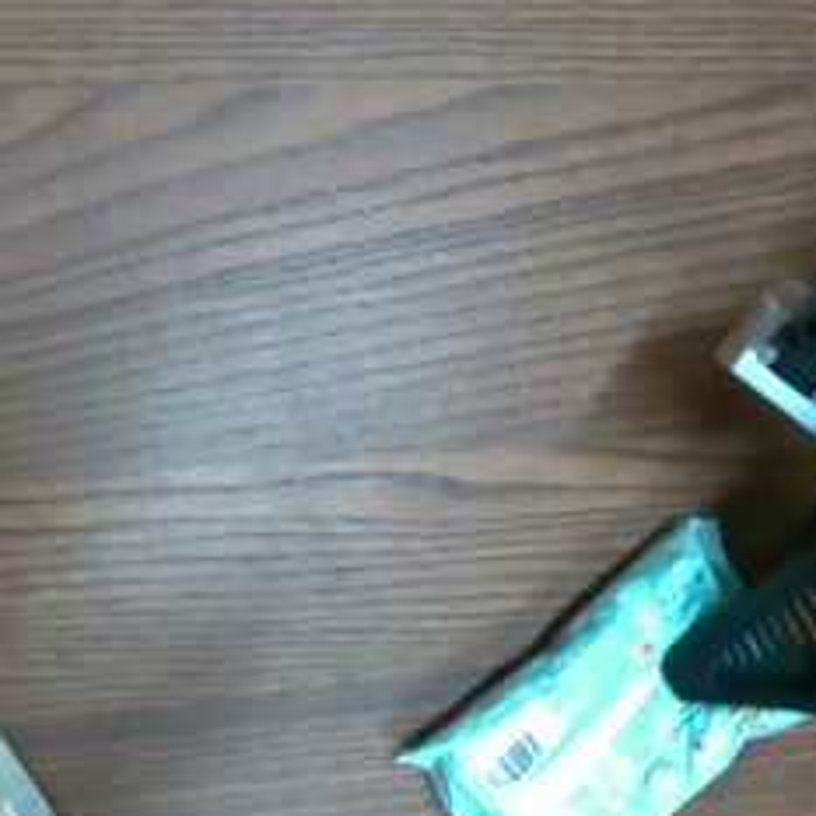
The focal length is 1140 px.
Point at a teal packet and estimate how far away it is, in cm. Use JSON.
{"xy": [572, 758], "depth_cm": 36.5}
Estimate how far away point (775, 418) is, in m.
0.400
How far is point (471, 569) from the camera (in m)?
0.379
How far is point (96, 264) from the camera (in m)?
0.351
